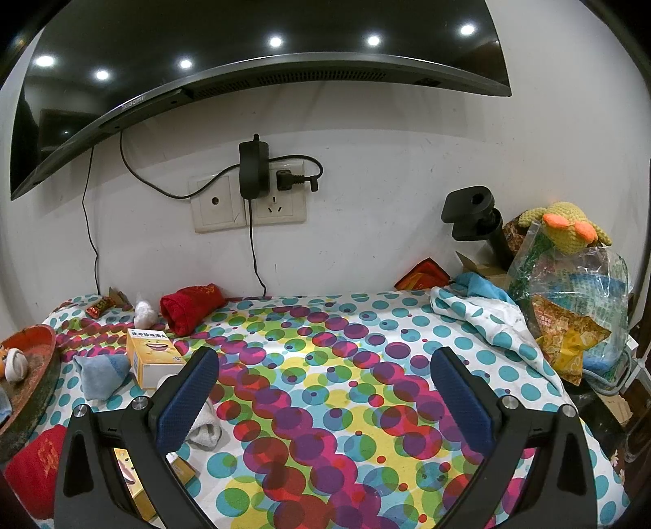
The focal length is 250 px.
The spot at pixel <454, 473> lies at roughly 11.6 centimeters from the camera.
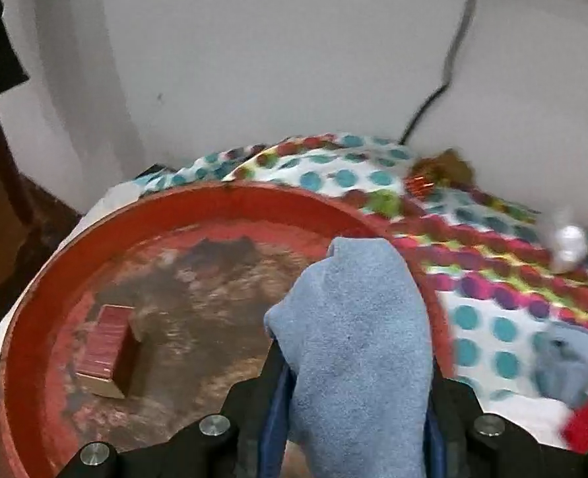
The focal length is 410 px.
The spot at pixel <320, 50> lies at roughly 45.1 centimeters from the camera.
